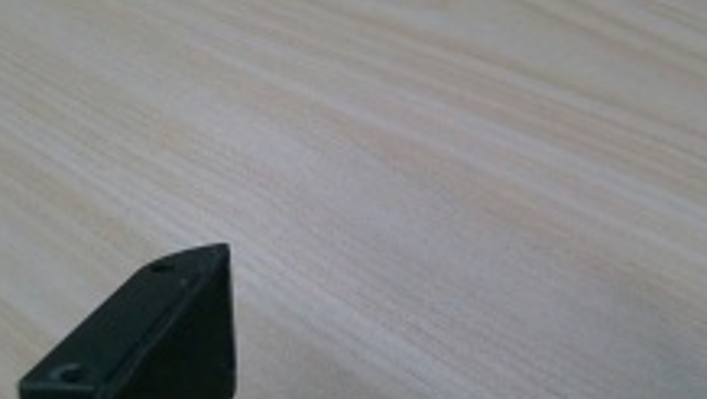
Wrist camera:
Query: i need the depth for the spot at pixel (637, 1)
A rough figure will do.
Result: Approximately 8 in.
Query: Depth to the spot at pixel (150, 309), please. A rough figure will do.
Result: Approximately 3 in.
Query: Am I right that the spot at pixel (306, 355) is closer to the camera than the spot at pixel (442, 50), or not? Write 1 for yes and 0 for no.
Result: 1
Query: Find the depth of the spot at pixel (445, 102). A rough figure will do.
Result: It's roughly 7 in from the lens.
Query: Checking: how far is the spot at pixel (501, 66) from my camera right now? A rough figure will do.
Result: It's about 7 in away.
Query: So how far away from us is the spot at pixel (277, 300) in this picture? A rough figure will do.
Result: Estimated at 6 in.
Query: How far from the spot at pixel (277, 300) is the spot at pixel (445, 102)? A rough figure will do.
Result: I'd say 3 in.
